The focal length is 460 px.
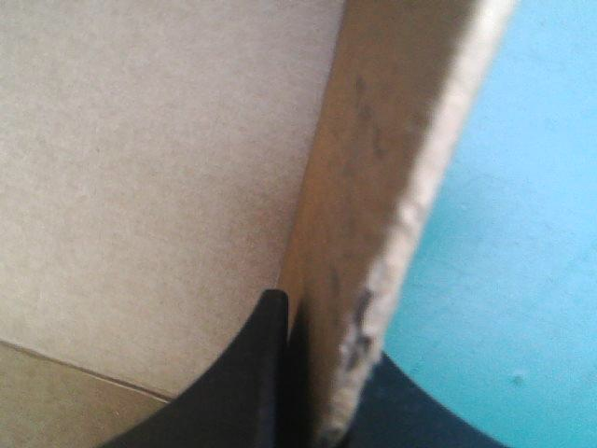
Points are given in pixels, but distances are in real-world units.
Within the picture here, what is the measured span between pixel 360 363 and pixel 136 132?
128 mm

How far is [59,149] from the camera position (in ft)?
0.57

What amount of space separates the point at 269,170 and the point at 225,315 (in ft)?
0.20

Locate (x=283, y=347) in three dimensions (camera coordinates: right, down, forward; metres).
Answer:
(-0.003, 0.030, 0.096)

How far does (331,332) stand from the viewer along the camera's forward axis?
0.263 feet

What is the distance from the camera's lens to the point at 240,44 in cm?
15.8

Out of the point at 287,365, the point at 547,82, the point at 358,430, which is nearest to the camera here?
the point at 358,430

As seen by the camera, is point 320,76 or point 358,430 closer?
point 358,430

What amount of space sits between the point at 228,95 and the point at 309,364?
4.04 inches

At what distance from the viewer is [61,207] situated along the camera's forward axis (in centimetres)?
17.8

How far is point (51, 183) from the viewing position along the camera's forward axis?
17.6 centimetres

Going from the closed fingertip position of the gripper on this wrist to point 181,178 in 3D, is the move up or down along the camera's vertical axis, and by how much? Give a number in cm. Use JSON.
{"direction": "up", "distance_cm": 4.1}

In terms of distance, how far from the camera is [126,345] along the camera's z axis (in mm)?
186

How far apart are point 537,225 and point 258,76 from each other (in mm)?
110

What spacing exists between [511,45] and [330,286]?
0.11 m

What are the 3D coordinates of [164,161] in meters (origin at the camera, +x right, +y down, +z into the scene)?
(-0.049, -0.015, 0.169)

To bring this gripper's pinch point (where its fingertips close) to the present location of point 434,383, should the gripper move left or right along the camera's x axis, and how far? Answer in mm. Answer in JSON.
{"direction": "right", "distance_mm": 51}

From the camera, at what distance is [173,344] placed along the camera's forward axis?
0.602ft

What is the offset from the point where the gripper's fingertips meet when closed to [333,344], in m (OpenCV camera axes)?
(0.005, -0.008, -0.045)

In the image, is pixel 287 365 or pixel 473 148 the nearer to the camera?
pixel 287 365

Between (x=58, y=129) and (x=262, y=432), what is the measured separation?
0.15 m

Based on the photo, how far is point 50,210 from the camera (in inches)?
7.04

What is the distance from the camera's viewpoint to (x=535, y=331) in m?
0.17

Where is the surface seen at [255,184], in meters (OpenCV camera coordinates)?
(-0.015, -0.007, 0.166)

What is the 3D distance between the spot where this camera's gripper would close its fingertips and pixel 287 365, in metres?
0.02

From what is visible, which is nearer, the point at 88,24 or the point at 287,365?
the point at 287,365

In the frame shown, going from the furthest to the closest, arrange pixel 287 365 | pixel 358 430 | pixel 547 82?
pixel 547 82 → pixel 287 365 → pixel 358 430
